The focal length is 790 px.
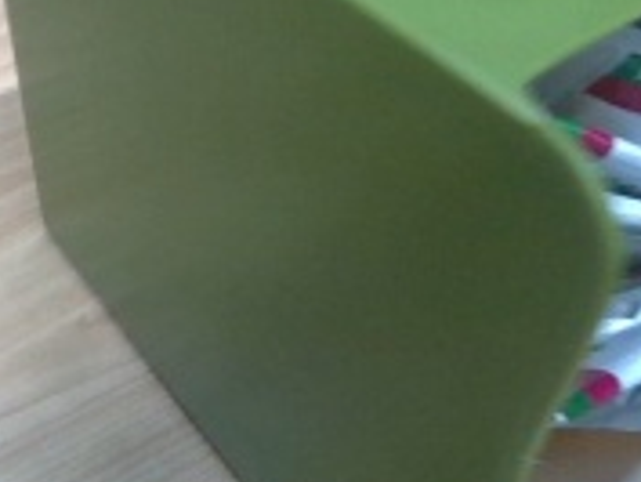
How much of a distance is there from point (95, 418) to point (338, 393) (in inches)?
3.30

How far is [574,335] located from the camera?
0.273ft

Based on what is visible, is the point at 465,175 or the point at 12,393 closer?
the point at 465,175

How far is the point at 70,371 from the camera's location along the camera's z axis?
0.191m

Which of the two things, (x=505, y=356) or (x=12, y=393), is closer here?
(x=505, y=356)

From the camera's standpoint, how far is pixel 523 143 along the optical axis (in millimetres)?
77

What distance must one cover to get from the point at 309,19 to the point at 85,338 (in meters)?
0.131

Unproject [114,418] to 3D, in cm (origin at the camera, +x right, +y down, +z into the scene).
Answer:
(-5.0, 4.2, 18.5)

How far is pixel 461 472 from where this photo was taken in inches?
4.29

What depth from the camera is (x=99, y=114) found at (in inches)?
5.91

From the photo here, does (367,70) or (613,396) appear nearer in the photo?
(367,70)

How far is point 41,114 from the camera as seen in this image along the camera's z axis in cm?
17.5

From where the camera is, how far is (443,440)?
10.9cm

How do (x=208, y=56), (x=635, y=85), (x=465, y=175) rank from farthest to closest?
(x=635, y=85), (x=208, y=56), (x=465, y=175)

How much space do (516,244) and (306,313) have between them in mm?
46

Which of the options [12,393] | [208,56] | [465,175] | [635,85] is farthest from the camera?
[12,393]

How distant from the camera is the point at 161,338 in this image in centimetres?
17.9

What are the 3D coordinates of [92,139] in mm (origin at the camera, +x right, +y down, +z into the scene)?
(-48, -21, 159)

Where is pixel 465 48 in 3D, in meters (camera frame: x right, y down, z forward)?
(0.015, -0.020, 0.082)

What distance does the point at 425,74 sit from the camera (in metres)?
0.083

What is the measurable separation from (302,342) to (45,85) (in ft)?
0.280

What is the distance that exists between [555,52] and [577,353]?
3.1 cm

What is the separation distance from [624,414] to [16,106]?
0.656 ft
